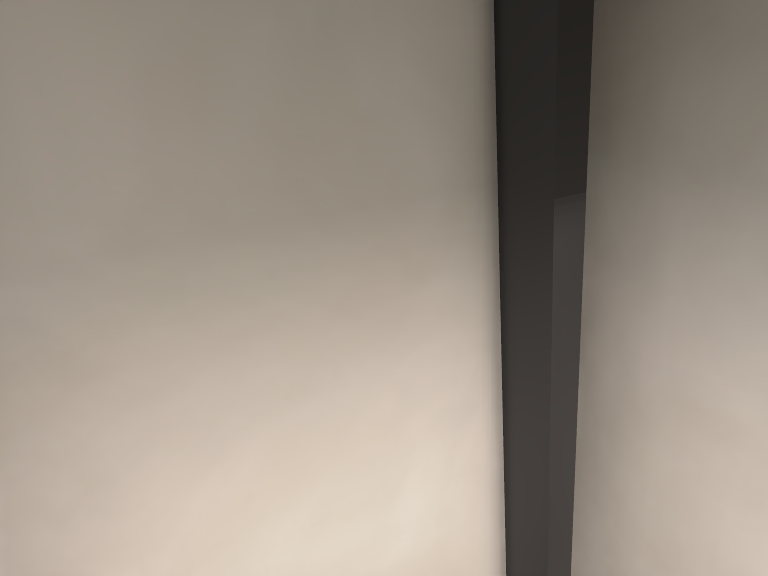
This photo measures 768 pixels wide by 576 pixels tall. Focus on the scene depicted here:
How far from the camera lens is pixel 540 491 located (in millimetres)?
641

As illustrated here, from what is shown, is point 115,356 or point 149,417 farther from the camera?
point 149,417

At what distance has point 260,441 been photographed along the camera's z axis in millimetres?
489

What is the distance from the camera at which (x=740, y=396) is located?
24.86 inches

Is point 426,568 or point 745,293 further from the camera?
point 426,568

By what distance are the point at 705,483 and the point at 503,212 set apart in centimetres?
62.8

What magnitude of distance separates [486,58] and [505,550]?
33.96 inches

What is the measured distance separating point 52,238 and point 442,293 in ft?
1.46

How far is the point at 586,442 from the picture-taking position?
93.1 cm

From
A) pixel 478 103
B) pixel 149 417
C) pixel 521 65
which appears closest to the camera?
pixel 149 417

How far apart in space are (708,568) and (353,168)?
3.170 feet

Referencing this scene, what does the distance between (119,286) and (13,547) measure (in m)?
0.28

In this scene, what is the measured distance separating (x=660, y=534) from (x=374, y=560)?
620mm

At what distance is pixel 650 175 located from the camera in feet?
2.22

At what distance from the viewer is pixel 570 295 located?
0.55 meters

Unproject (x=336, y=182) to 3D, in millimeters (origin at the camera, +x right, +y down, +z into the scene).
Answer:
(-56, -124, 465)

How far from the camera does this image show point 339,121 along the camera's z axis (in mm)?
452

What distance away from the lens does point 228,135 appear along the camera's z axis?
0.40m

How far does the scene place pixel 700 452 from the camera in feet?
2.31

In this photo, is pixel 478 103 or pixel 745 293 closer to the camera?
pixel 478 103

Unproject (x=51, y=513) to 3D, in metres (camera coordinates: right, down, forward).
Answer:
(-0.338, 0.229, 0.401)

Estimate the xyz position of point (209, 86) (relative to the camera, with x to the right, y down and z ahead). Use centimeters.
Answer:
(-17.1, -19.8, 38.7)

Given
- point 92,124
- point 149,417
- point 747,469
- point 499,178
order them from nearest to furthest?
1. point 92,124
2. point 149,417
3. point 499,178
4. point 747,469
